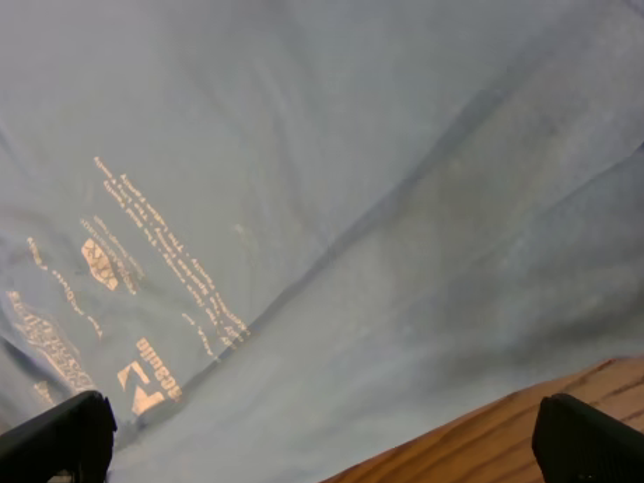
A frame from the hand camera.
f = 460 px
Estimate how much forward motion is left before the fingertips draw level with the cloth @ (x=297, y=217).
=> Looks like 138 millimeters.
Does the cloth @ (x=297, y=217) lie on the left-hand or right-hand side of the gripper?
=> It's left for the cloth @ (x=297, y=217).
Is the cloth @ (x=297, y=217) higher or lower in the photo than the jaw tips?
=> In the photo, the cloth @ (x=297, y=217) appears higher than the jaw tips.
